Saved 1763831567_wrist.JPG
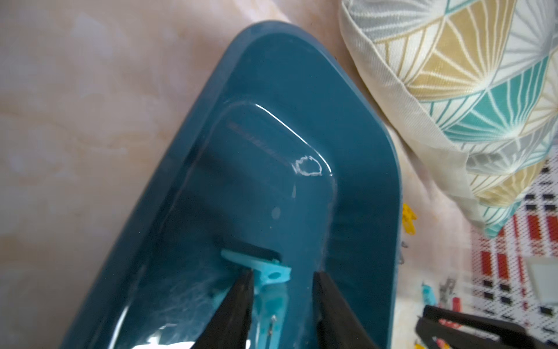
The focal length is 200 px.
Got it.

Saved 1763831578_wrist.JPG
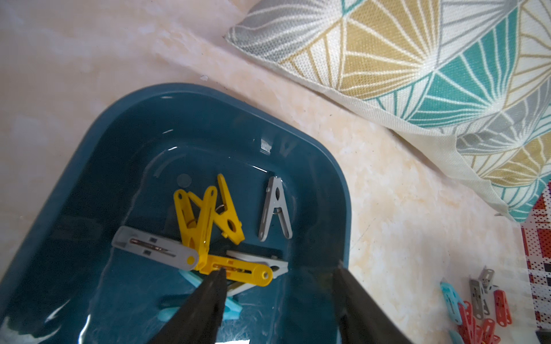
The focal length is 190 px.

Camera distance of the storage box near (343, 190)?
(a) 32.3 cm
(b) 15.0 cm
b
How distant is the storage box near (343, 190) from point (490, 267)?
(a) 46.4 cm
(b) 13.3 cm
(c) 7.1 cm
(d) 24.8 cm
a
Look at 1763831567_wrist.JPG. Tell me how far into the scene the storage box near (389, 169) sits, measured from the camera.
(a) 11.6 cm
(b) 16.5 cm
b
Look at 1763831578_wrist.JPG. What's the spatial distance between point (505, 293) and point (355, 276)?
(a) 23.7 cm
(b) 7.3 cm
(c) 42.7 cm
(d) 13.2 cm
c
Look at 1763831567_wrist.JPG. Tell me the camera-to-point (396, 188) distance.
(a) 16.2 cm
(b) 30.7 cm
a
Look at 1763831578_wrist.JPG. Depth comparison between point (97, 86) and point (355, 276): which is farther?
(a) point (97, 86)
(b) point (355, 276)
b
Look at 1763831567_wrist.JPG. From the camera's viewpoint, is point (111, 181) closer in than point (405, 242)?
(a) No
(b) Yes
b
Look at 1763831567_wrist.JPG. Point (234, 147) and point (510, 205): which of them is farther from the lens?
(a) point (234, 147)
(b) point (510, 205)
b
